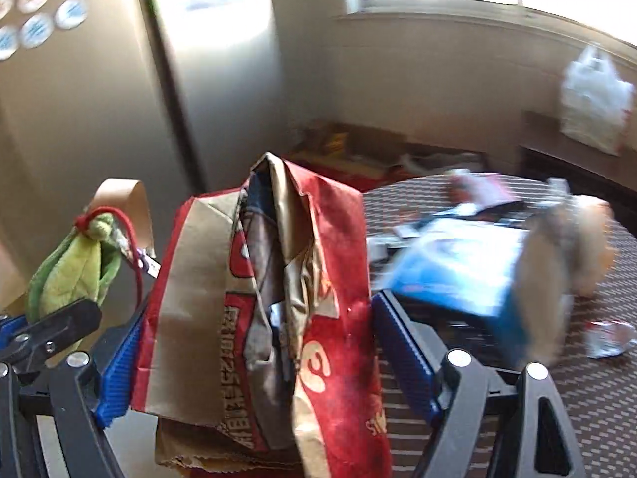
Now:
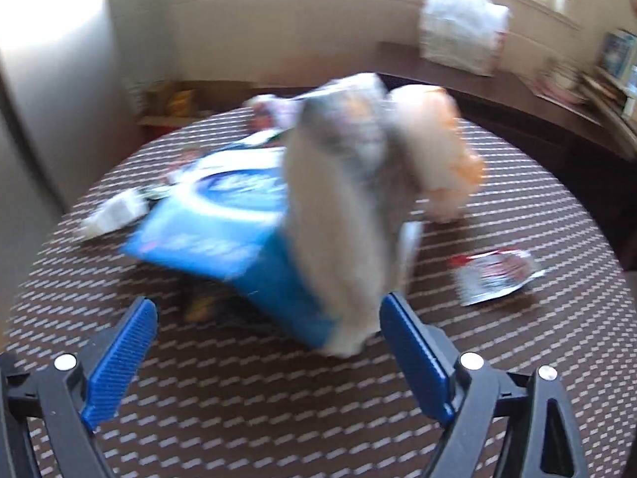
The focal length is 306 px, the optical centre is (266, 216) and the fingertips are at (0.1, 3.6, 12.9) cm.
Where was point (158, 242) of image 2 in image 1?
[421, 285]
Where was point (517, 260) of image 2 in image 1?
[623, 329]
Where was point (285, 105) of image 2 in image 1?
[478, 181]
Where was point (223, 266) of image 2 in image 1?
[479, 309]
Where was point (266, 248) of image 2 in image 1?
[506, 301]
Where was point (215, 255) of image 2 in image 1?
[469, 301]
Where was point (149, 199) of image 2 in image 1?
[387, 247]
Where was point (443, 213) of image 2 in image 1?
[584, 289]
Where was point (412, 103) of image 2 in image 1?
[587, 211]
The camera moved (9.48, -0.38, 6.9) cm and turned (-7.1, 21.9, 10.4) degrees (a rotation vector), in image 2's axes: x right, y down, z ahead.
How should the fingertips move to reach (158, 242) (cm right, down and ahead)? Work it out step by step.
Match in image 1: (421, 285)
Lens distortion: too large to triangulate
Estimated depth ≈ 16.5 cm
Right of the camera ≈ -6.1 cm
Down from the camera ≈ 1.4 cm
Offset = (right, down, depth) - fingertips = (-6.1, 1.4, 16.5) - (0.1, 3.6, 12.9) = (-6.2, -2.2, 3.6) cm
Is that point where the fingertips would close? no
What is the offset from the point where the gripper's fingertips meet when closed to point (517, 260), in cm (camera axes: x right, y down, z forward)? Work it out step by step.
Match in image 1: (623, 329)
Lens distortion: too large to triangulate
Estimated depth ≈ 15.8 cm
Right of the camera ≈ 17.5 cm
Down from the camera ≈ 3.0 cm
Offset = (right, down, depth) - fingertips = (17.5, 3.0, 15.8) - (0.1, 3.6, 12.9) = (17.4, -0.6, 2.9) cm
Is that point where the fingertips would close? no
